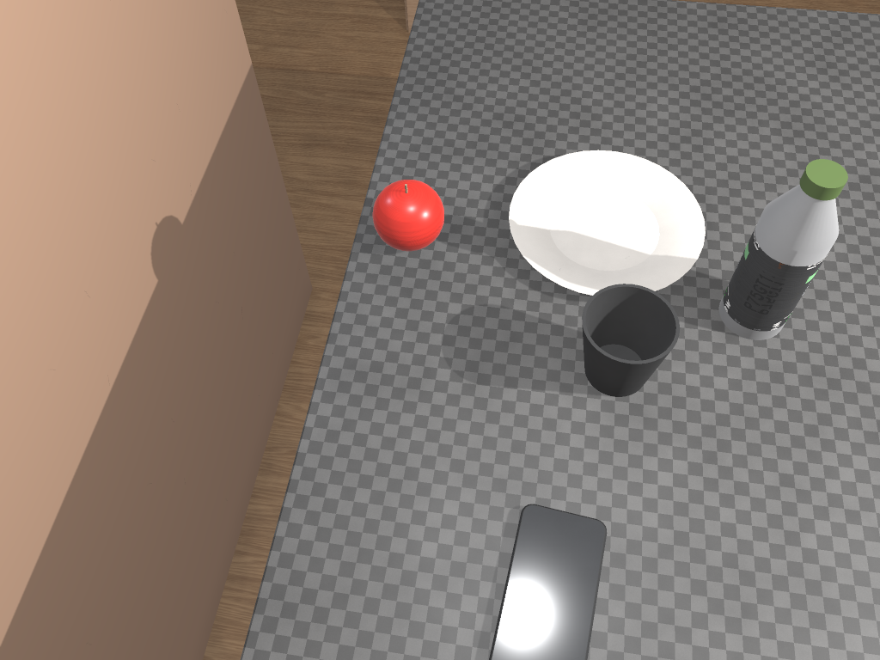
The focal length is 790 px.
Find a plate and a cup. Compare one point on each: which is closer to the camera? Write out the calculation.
Plate: pixel (606, 222), depth ~ 79.7 cm
Cup: pixel (626, 336), depth ~ 70.6 cm
Depths: 70.6 < 79.7
Closer to the camera: cup
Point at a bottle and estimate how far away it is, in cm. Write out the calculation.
Pixel: (784, 253)
Opposite edges: (754, 229), (818, 267)
Span in pixels = sqrt((818 - 754)**2 + (267 - 229)**2) = 74 px
Actual span ~ 5.8 cm
Depth = focal length * actual span / span in pixels = 790 * 5.8 / 74 = 61.9 cm
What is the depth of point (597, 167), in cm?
82.9
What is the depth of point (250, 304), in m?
1.316
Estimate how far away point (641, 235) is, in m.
0.786
